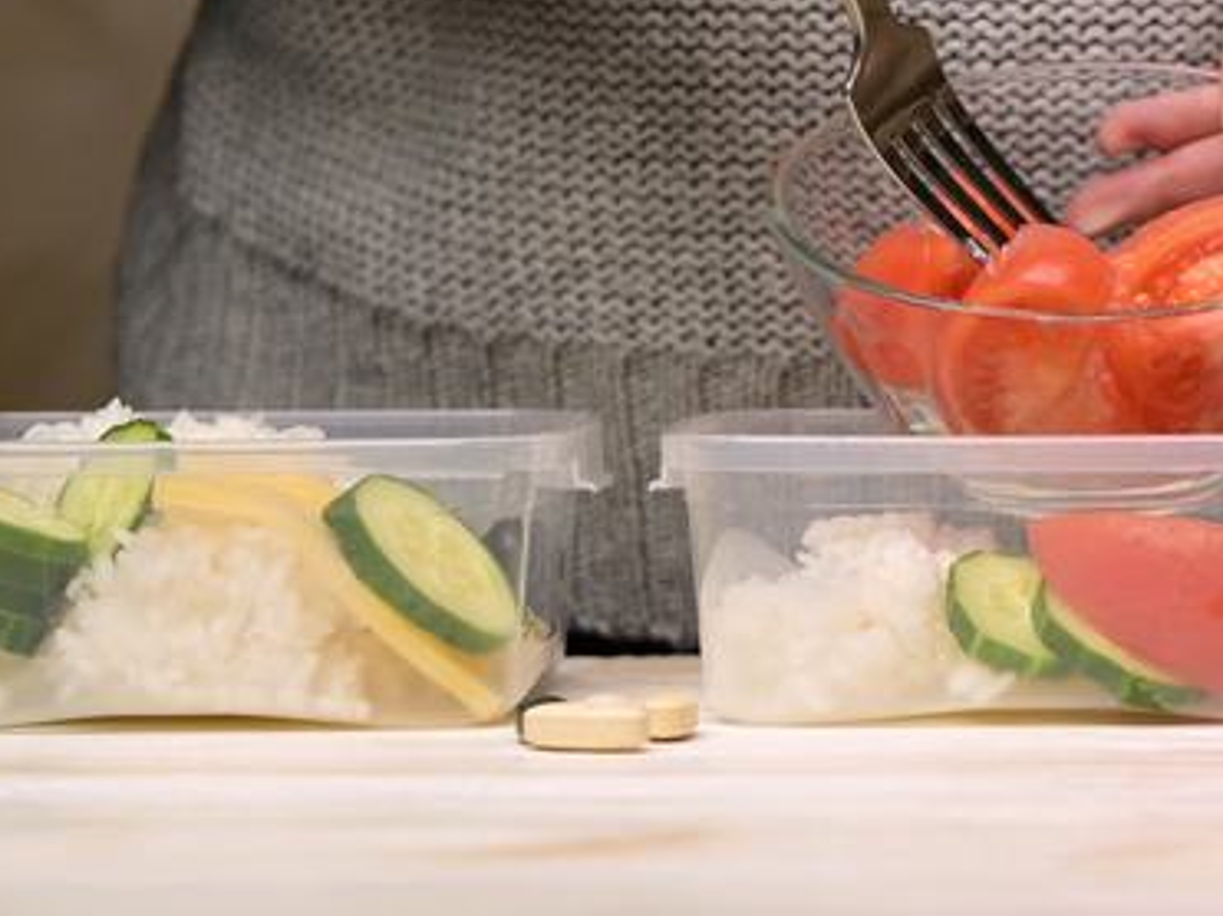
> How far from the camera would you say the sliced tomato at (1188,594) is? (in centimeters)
around 84.9 cm
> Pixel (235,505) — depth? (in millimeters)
around 847 mm
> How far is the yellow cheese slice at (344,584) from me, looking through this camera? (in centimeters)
around 84.7 cm
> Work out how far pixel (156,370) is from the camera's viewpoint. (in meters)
around 1.175 m
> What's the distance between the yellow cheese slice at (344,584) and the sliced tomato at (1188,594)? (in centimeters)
around 18.5 cm
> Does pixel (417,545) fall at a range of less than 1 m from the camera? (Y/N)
Y
